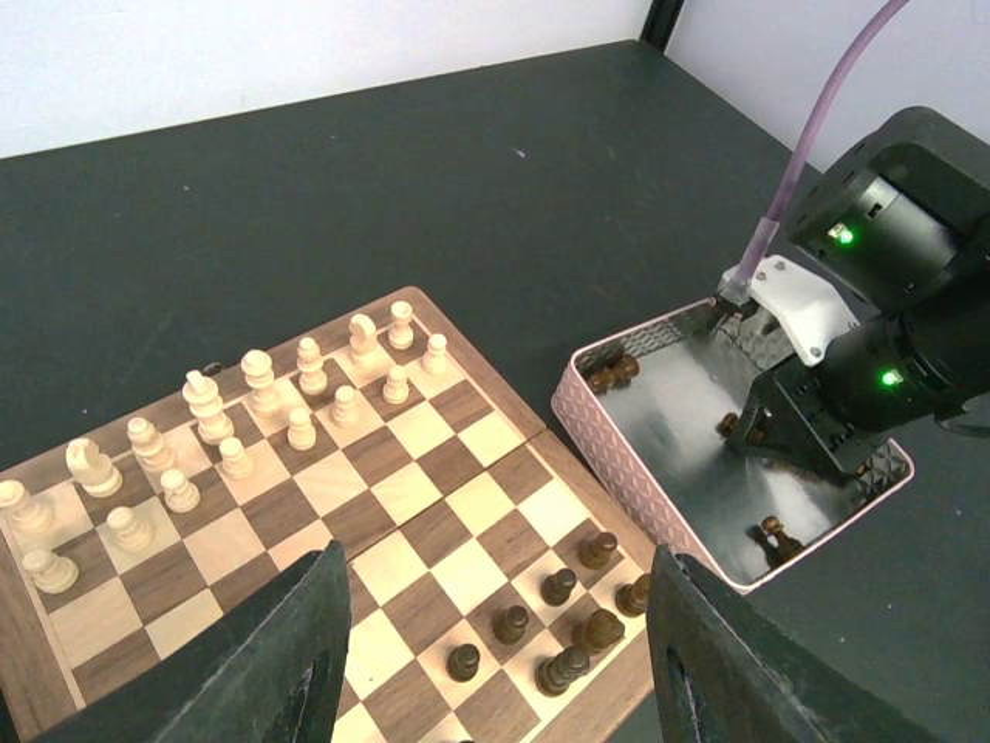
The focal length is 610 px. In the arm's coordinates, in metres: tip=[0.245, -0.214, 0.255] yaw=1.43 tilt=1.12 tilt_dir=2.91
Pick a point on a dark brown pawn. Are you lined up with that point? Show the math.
Dark brown pawn: pixel (514, 619)
Where the gripper would land, going straight down: below the picture
Gap right in the picture ≈ 0.041 m
Gap up in the picture ≈ 0.052 m
Picture right, in the arm's axes = (cos(yaw), sin(yaw)) = (cos(1.43), sin(1.43)) = (0.140, 0.990)
Picture up, in the arm's axes = (-sin(yaw), cos(yaw)) = (-0.990, 0.140)
Move = gap right * picture right + gap up * picture up = 0.041 * (0.140, 0.990) + 0.052 * (-0.990, 0.140) = (-0.046, 0.048) m
New position = tip + move = (0.245, -0.214) + (-0.046, 0.048) = (0.199, -0.166) m
Length of the move = sqrt((-0.046)^2 + 0.048^2) = 0.066 m
Lined up (within 0.02 m)? 0.066 >= 0.02, so no
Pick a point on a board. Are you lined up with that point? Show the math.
Board: pixel (455, 502)
Where the gripper would land, going straight down: below the picture
Gap right in the picture ≈ 0.012 m
Gap up in the picture ≈ 0.121 m
Picture right, in the arm's axes = (cos(yaw), sin(yaw)) = (cos(1.43), sin(1.43)) = (0.140, 0.990)
Picture up, in the arm's axes = (-sin(yaw), cos(yaw)) = (-0.990, 0.140)
Move = gap right * picture right + gap up * picture up = 0.012 * (0.140, 0.990) + 0.121 * (-0.990, 0.140) = (-0.118, 0.029) m
New position = tip + move = (0.245, -0.214) + (-0.118, 0.029) = (0.127, -0.185) m
Length of the move = sqrt((-0.118)^2 + 0.029^2) = 0.122 m
Lined up (within 0.02 m)? 0.122 >= 0.02, so no
